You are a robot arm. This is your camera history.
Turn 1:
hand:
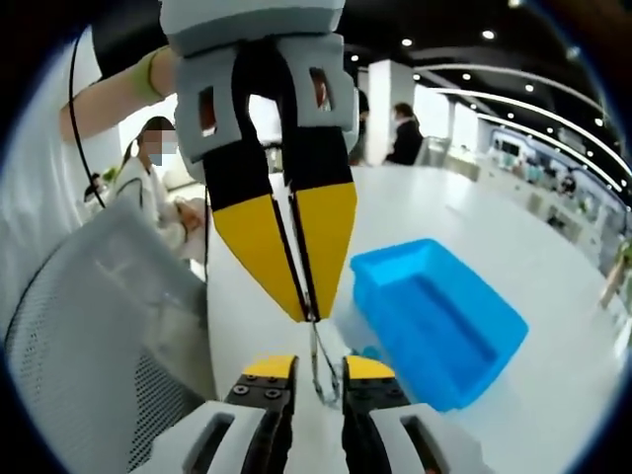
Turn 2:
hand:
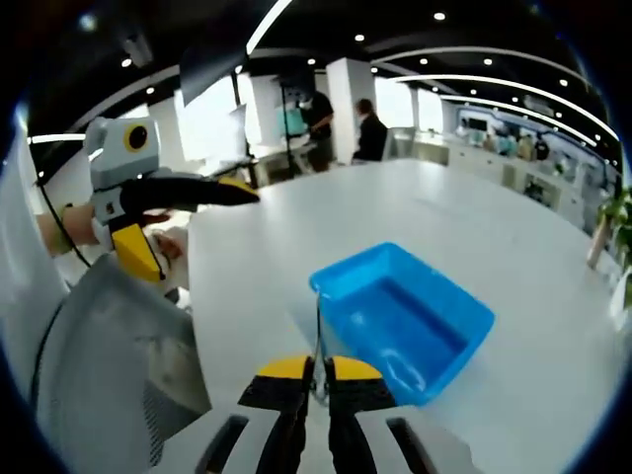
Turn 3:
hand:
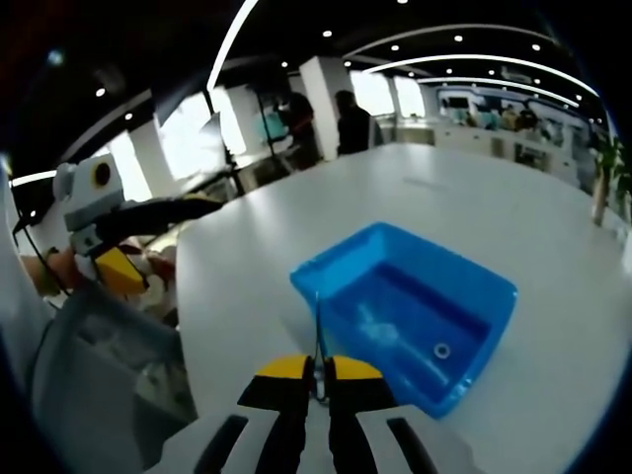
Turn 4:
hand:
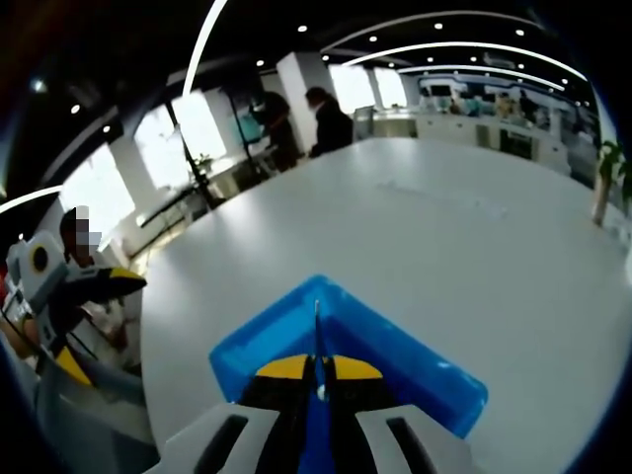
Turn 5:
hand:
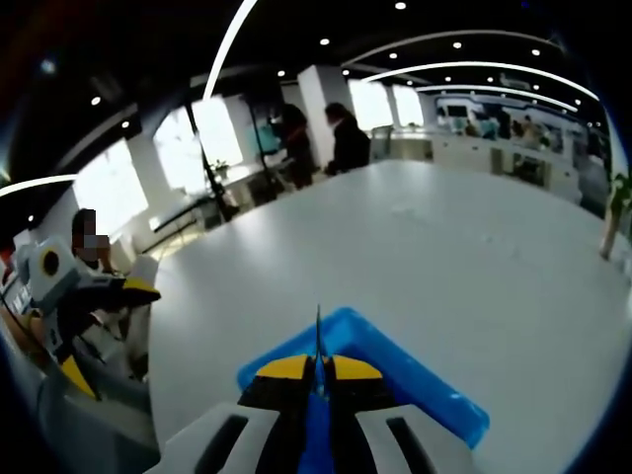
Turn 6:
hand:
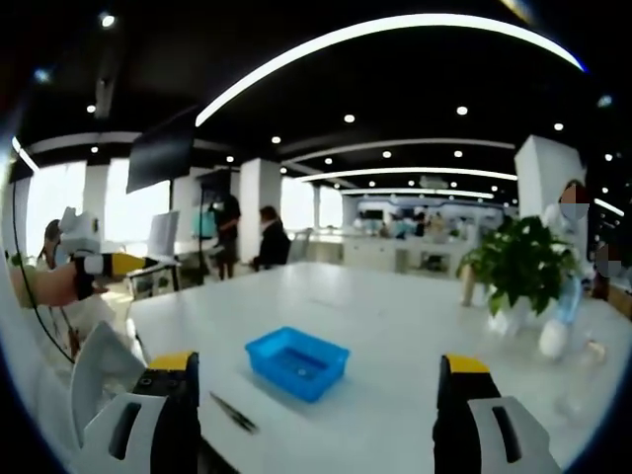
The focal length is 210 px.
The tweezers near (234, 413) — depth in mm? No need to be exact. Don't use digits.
two hundred thirty-six millimetres
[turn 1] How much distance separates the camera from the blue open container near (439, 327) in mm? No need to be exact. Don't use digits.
one hundred eighty-eight millimetres
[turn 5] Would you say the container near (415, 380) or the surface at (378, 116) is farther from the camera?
the surface at (378, 116)
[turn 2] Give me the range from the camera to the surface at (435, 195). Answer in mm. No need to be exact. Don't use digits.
five hundred forty-nine millimetres
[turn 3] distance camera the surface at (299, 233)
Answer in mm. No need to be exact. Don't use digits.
three hundred seventy-three millimetres
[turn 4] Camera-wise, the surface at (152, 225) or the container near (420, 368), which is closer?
the container near (420, 368)
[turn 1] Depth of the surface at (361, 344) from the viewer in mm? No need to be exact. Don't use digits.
one hundred eighty-five millimetres
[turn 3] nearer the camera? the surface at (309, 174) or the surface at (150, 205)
the surface at (150, 205)
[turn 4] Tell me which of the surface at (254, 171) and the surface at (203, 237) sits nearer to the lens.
the surface at (203, 237)
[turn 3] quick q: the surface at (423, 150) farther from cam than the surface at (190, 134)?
no
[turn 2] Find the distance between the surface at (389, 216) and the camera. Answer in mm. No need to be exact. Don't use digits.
four hundred forty-seven millimetres
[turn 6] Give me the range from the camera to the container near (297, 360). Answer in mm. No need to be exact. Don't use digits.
three hundred ninety-three millimetres
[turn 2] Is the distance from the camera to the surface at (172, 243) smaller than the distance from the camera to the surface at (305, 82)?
yes
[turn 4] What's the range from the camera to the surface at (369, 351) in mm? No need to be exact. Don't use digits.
one hundred sixty-two millimetres
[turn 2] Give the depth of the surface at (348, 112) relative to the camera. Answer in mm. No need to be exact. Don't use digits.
three thousand one hundred fifty-six millimetres
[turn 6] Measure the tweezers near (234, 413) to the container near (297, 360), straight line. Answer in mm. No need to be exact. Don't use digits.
one hundred eighty-two millimetres
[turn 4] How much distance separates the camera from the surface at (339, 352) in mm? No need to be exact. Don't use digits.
one hundred seventy-four millimetres
